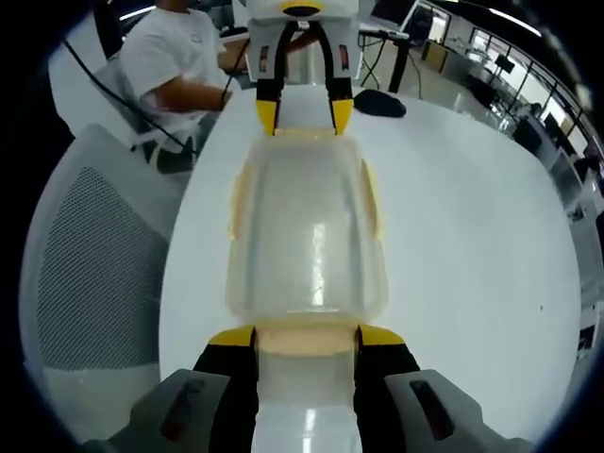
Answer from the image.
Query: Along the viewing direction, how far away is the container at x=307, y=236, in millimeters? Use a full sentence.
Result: The distance between the lens and the container at x=307, y=236 is 167mm.
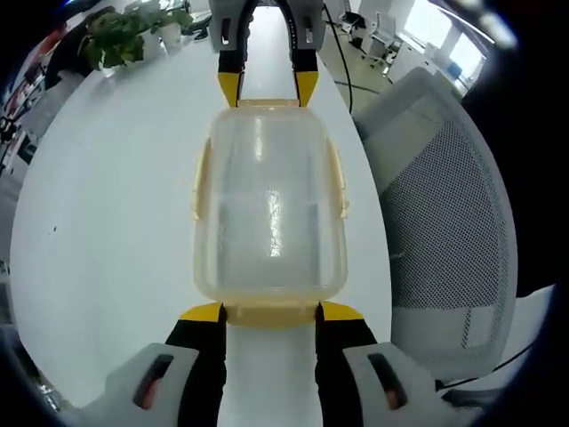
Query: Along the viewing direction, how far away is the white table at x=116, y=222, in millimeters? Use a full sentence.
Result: The distance between the lens and the white table at x=116, y=222 is 193mm.
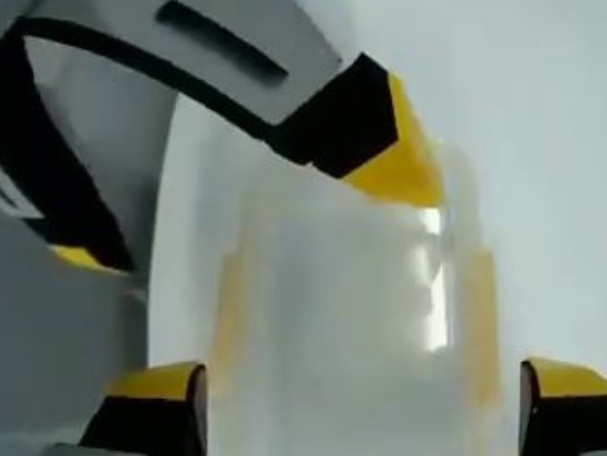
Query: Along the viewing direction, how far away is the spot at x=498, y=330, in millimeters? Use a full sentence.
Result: The distance between the lens and the spot at x=498, y=330 is 197mm.
